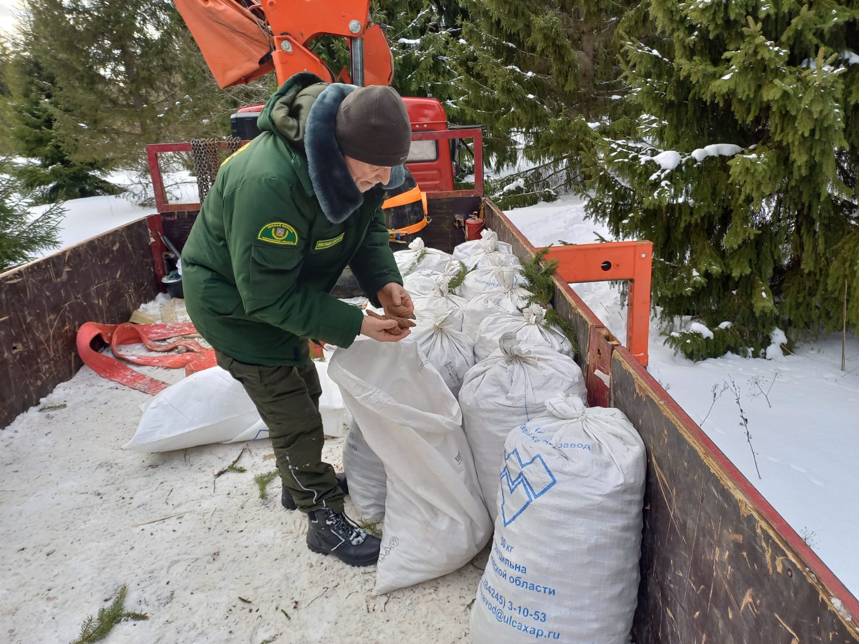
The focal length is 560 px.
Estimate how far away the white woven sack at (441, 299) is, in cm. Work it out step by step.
Edges: (413, 302), (466, 302)
Physical size ~ 25.6 cm
Size in the image = 466 - 413 = 53 px
Depth = focal length * physical size / size in the image = 560 * 25.6 / 53 = 270.5 cm
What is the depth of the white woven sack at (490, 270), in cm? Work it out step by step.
Edges: (458, 292), (520, 275)
Physical size ~ 33.1 cm
Size in the image = sqrt((520 - 458)**2 + (292 - 275)**2) = 64 px
Depth = focal length * physical size / size in the image = 560 * 33.1 / 64 = 289.6 cm
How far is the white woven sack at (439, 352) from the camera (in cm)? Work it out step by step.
Edges: (419, 318), (462, 383)
Physical size ~ 30.5 cm
Size in the image = sqrt((462 - 419)**2 + (383 - 318)**2) = 78 px
Depth = focal length * physical size / size in the image = 560 * 30.5 / 78 = 219.0 cm
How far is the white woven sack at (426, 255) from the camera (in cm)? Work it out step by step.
Edges: (396, 261), (452, 255)
Physical size ~ 35.6 cm
Size in the image = sqrt((452 - 396)**2 + (261 - 255)**2) = 56 px
Depth = focal length * physical size / size in the image = 560 * 35.6 / 56 = 356.0 cm
